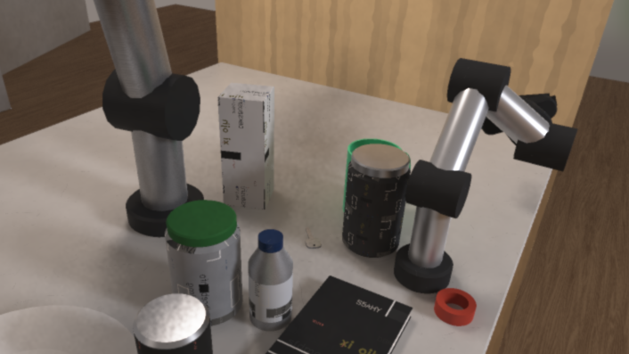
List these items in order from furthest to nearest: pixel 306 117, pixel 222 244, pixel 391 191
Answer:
pixel 306 117, pixel 391 191, pixel 222 244

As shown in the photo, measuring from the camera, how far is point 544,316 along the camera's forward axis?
182.8cm

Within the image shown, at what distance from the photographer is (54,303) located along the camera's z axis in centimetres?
65.1

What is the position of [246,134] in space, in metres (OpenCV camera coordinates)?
(-0.108, -0.068, 0.804)

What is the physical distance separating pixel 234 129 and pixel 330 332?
0.36 metres

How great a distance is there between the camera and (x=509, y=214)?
2.924 ft

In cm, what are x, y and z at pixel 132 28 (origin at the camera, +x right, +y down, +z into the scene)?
(-22.6, -18.4, 63.0)

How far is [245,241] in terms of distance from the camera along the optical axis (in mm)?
789

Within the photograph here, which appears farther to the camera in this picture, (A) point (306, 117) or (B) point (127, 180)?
(A) point (306, 117)

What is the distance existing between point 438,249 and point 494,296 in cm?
10.9

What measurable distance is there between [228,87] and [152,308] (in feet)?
1.38

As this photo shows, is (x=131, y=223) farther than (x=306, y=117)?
No

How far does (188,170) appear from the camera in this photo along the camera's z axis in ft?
3.21

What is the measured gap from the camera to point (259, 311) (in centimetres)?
61.5

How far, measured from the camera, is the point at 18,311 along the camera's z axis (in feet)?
2.00

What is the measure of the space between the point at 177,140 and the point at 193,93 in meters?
0.07

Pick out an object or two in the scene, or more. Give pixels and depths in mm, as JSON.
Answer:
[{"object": "bottle", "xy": [270, 283], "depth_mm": 589}, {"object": "jar", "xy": [375, 200], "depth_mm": 711}]

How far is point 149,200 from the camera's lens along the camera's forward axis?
0.78m
